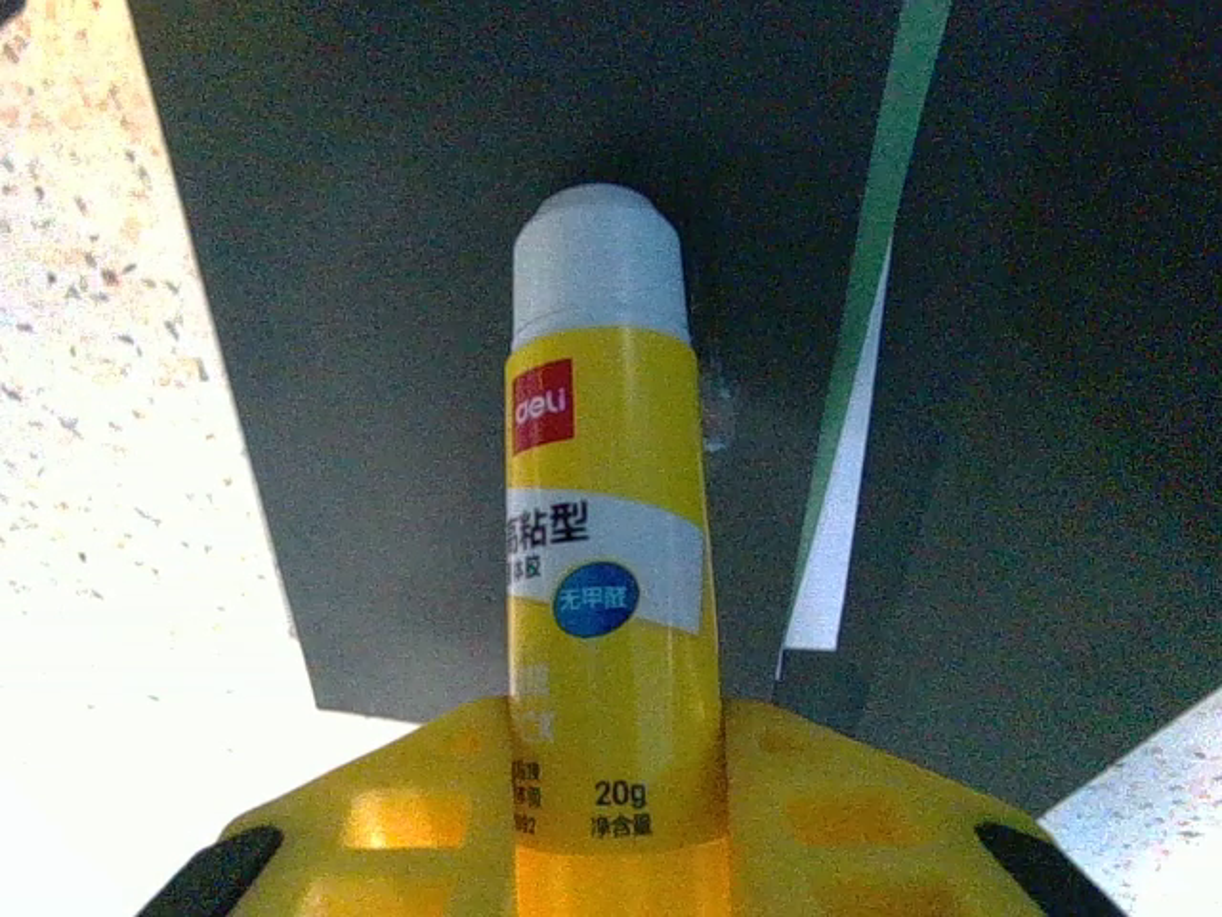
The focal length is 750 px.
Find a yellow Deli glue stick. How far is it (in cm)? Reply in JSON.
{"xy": [617, 782], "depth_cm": 7.3}
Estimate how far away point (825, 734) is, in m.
0.08
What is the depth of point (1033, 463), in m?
0.12
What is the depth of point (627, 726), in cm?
7.5
